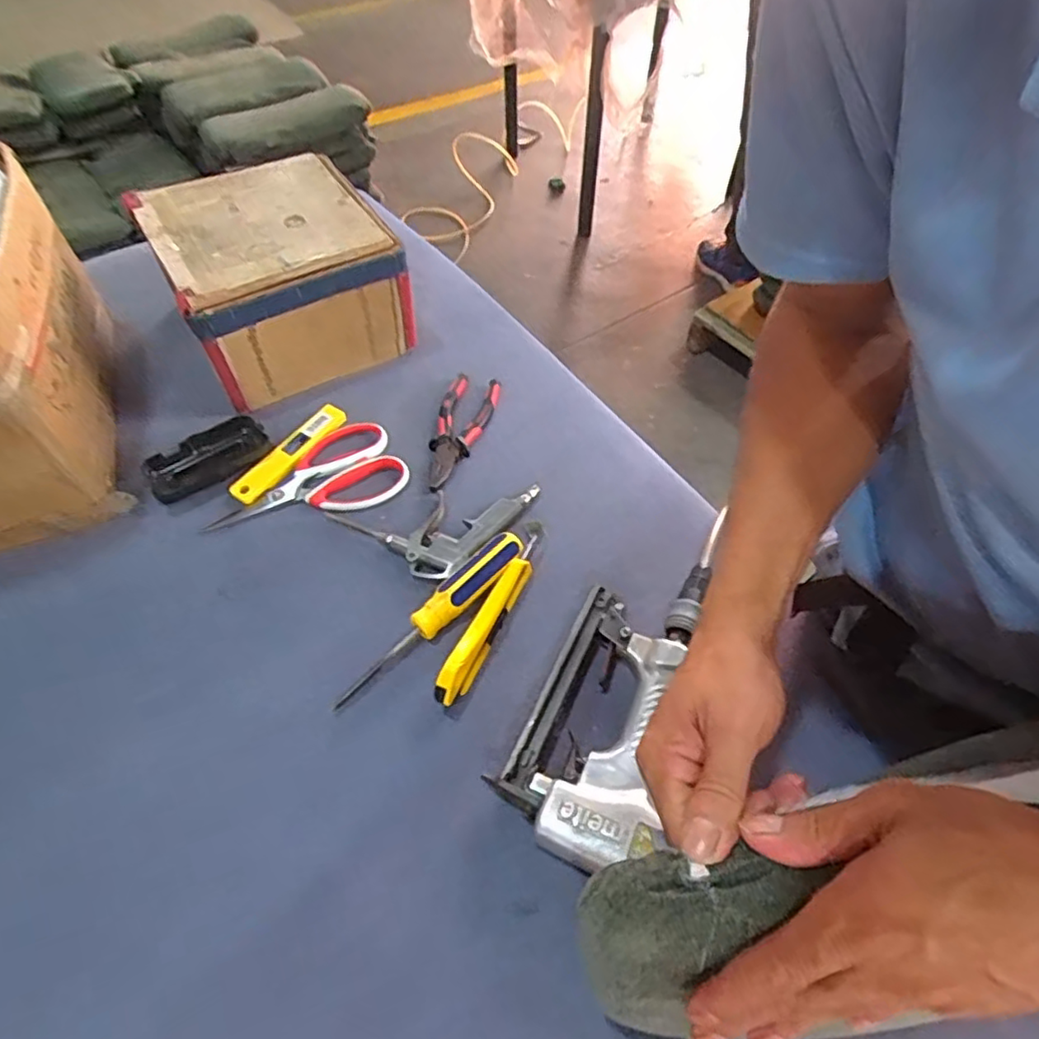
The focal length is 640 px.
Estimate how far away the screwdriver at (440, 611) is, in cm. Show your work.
Opposite edges: (333, 708), (519, 537)
Physical size parallel to the image plane ~ 20.3 cm
Size in pixels = sqrt((519 - 333)**2 + (708 - 537)**2) = 253 px
Depth = focal length * physical size / size in pixels = 640 * 20.3 / 253 = 51.4 cm
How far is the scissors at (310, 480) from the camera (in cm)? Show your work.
Opposite edges: (204, 532), (385, 430)
Physical size parallel to the image plane ~ 19.6 cm
Size in pixels = sqrt((385 - 204)**2 + (532 - 430)**2) = 208 px
Depth = focal length * physical size / size in pixels = 640 * 19.6 / 208 = 60.3 cm
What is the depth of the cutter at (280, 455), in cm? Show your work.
Opposite edges: (236, 501), (341, 410)
Physical size parallel to the image plane ~ 13.5 cm
Size in pixels = sqrt((341 - 236)**2 + (501 - 410)**2) = 139 px
Depth = focal length * physical size / size in pixels = 640 * 13.5 / 139 = 62.2 cm
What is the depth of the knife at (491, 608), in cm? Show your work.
Opposite edges: (538, 527), (440, 704)
Physical size parallel to the image plane ~ 16.1 cm
Size in pixels = sqrt((538 - 440)**2 + (704 - 527)**2) = 202 px
Depth = focal length * physical size / size in pixels = 640 * 16.1 / 202 = 51.0 cm
